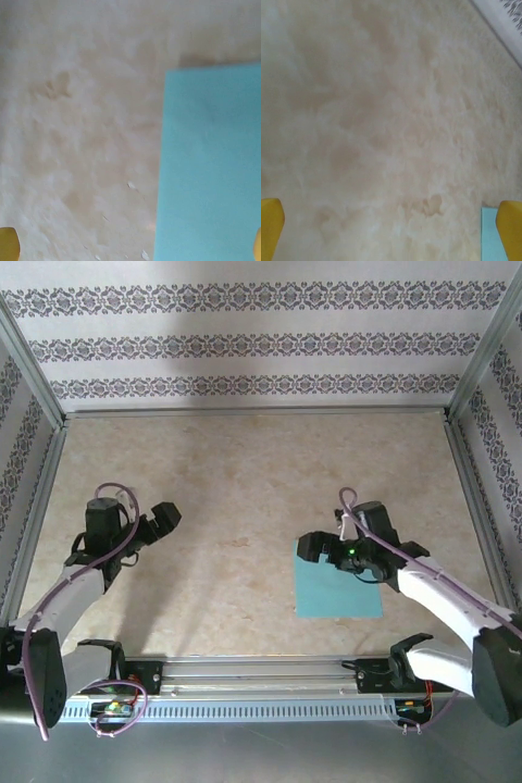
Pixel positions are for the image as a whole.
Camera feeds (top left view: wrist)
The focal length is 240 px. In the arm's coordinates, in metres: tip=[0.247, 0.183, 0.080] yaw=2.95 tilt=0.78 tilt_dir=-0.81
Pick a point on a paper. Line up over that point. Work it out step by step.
Paper: at (245, 177)
Going straight down, the gripper lands at: (209, 201)
Offset right in the image ≈ 0.021 m
Offset up in the image ≈ 0.018 m
Image right, in the arm's axes = (cos(yaw), sin(yaw)) = (cos(2.95), sin(2.95)) = (-0.982, 0.190)
Image up, in the arm's axes = (-sin(yaw), cos(yaw)) = (-0.190, -0.982)
Move = offset right × image right + offset up × image up = 0.021 × (-0.982, 0.190) + 0.018 × (-0.190, -0.982) = (-0.024, -0.014) m
Target = tip + move = (0.247, 0.183) + (-0.024, -0.014) = (0.223, 0.169) m
Distance to move = √((-0.024)² + (-0.014)²) = 0.028 m
Lined up before moving (within 0.02 m)? 0.028 ≥ 0.02, so no
